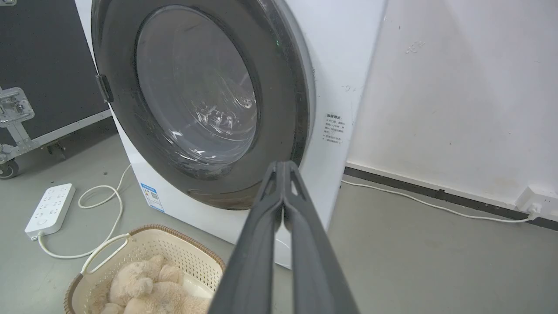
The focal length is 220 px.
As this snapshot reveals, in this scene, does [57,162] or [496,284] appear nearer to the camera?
[496,284]

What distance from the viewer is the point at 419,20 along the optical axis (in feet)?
2.017

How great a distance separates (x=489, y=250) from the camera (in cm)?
67.1

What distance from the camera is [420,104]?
0.724m

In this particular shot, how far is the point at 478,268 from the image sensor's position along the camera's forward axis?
2.046ft

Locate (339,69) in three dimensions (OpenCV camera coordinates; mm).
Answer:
(82, -114, 285)

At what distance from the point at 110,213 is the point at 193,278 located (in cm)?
44.6

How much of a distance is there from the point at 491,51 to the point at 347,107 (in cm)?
62.8

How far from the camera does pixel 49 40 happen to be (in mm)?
810

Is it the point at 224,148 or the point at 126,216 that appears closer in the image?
the point at 224,148

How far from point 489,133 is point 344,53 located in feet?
2.450

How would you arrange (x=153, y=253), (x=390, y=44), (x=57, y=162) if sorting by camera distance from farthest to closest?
(x=57, y=162)
(x=390, y=44)
(x=153, y=253)

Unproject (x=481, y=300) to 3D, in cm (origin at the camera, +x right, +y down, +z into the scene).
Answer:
(55.7, 40.1, 54.7)

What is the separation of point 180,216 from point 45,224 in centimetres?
45.6

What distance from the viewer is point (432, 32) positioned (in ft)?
2.022

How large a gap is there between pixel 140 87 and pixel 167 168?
19.3 centimetres

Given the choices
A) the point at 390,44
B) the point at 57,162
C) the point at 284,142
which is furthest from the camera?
the point at 57,162

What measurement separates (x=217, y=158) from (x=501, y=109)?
0.867 meters

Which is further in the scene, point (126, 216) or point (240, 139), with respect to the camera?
point (126, 216)

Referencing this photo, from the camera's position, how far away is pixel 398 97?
2.430 feet

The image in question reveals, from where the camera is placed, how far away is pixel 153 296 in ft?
1.426

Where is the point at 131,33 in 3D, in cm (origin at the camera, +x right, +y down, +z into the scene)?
(-27.5, -22.6, 38.9)

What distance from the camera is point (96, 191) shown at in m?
0.848
